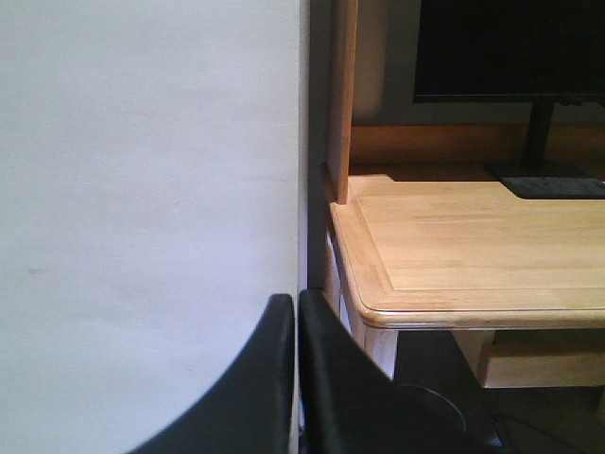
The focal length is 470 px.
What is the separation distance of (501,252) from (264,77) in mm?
406

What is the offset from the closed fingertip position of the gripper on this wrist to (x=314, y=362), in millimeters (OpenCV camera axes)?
(4, -2, -35)

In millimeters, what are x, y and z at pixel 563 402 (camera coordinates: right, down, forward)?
(683, 493, 1186)

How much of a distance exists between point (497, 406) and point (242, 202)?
35.67 inches

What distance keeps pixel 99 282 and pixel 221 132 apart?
347 mm

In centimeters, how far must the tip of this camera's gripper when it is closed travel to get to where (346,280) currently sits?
46.7

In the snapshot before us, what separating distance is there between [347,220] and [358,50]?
0.401 m

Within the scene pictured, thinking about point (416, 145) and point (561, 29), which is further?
point (416, 145)

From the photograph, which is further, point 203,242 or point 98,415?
point 98,415

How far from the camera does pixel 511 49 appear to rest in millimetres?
764

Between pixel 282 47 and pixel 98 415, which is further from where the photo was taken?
pixel 98 415

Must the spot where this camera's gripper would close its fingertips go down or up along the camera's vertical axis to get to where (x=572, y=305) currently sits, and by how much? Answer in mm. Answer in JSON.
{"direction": "down", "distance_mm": 76}

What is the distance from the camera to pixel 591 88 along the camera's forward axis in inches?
31.46

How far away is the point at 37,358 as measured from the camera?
34.64 inches

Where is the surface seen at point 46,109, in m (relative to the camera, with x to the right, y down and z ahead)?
(-0.362, -0.144, 0.697)

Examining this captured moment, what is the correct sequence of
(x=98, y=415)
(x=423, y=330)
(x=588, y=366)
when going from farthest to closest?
(x=98, y=415)
(x=588, y=366)
(x=423, y=330)

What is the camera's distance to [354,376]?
0.257 feet

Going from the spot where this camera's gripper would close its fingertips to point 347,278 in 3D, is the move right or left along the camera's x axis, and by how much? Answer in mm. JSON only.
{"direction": "right", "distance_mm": 68}

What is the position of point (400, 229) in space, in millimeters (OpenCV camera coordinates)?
(157, 33, 681)

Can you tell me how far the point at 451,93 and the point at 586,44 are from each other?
227mm

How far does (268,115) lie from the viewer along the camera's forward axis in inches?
27.85

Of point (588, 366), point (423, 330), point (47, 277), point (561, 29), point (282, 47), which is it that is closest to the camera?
point (423, 330)

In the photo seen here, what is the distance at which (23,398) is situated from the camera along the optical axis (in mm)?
920

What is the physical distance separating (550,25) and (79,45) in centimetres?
71.8

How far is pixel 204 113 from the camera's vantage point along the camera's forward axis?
2.311 feet

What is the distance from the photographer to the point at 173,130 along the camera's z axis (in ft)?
2.344

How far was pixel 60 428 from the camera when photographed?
95.5 centimetres
